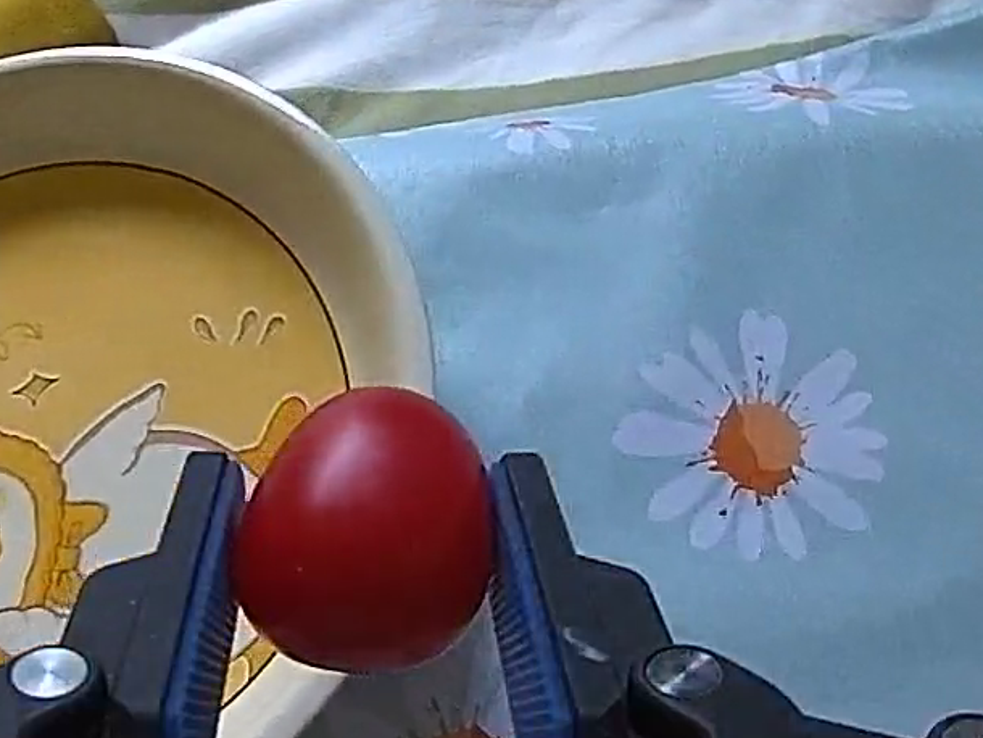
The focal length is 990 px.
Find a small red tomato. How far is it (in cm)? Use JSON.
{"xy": [366, 543], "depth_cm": 10.1}
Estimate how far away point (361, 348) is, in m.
0.213
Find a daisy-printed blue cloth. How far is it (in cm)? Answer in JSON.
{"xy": [938, 355], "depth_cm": 20.9}
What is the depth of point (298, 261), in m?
0.236
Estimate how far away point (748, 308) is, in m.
0.224
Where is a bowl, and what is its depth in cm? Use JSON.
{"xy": [97, 266], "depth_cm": 24.8}
